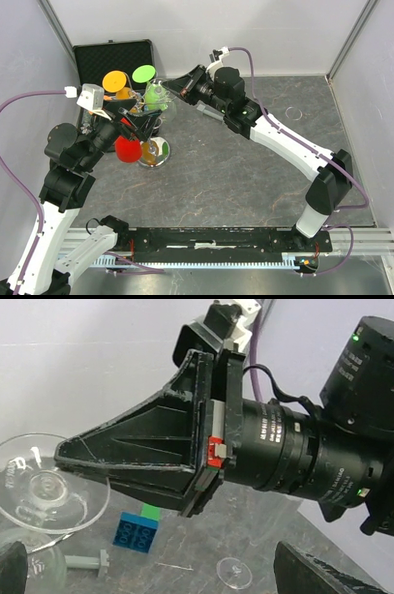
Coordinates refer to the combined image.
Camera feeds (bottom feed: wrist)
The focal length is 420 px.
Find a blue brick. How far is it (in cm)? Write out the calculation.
Pixel: (137, 532)
Opposite edges: (117, 528), (153, 537)
Size in pixels = √((153 − 117)² + (537 − 528)²) = 37 px
Actual size ≈ 6.2 cm
Depth = focal length × actual size / size in pixels = 420 × 6.2 / 37 = 70.4 cm
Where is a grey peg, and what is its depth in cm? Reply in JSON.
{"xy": [85, 561], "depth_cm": 65.2}
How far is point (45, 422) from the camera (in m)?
0.795
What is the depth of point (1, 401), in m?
0.710
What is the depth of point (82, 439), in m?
0.245
